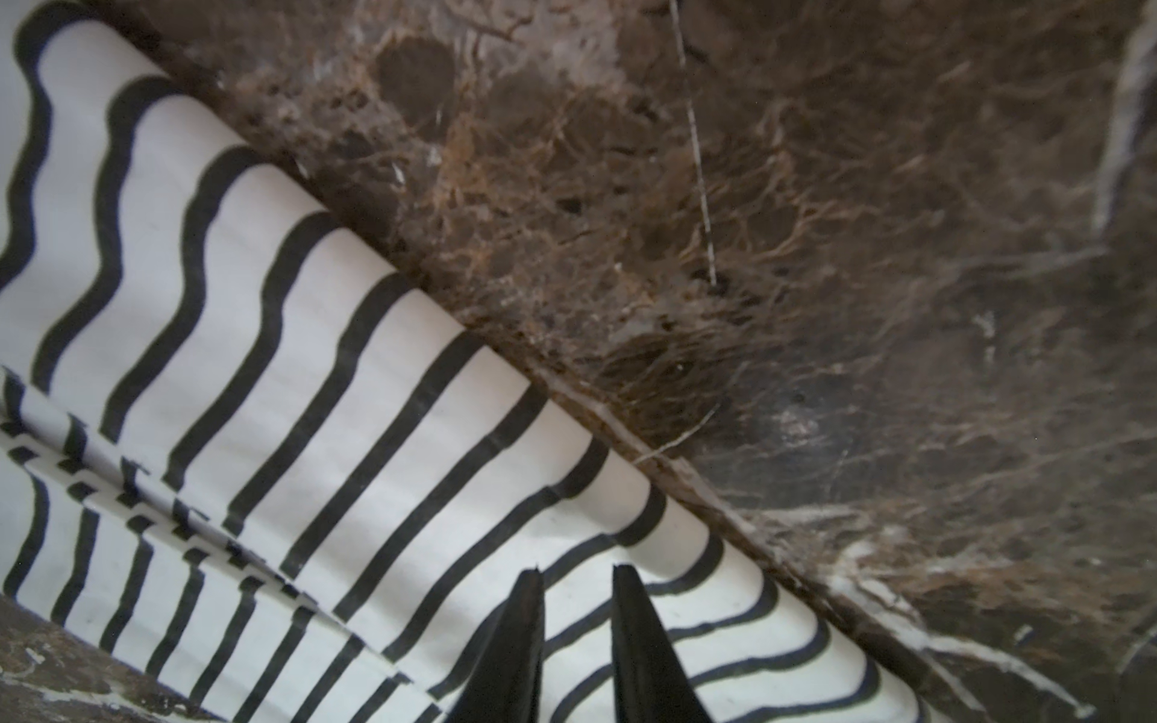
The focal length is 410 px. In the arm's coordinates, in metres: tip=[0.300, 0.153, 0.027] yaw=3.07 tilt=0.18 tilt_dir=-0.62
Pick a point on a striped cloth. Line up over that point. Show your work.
Striped cloth: pixel (263, 430)
Spot straight below the gripper: (583, 566)
Offset right in the image ≈ -0.078 m
Offset up in the image ≈ 0.031 m
Image right, in the arm's axes = (cos(yaw), sin(yaw)) = (cos(3.07), sin(3.07)) = (-0.997, 0.072)
Image up, in the arm's axes = (-sin(yaw), cos(yaw)) = (-0.072, -0.997)
Move = offset right * image right + offset up * image up = -0.078 * (-0.997, 0.072) + 0.031 * (-0.072, -0.997) = (0.076, -0.037) m
Goal = tip + move = (0.300, 0.153) + (0.076, -0.037) = (0.376, 0.116) m
Length of the move = sqrt(0.076^2 + (-0.037)^2) = 0.085 m
Lined up already (within 0.02 m)? 0.085 >= 0.02, so no
